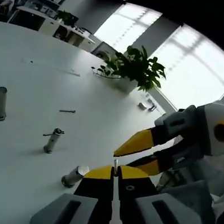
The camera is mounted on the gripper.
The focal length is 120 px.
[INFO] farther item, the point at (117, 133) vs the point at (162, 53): the point at (162, 53)
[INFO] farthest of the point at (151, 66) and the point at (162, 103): the point at (162, 103)
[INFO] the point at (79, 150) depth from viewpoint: 0.8 feet
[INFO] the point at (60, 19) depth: 7.1 feet
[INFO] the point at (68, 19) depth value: 8.3 feet
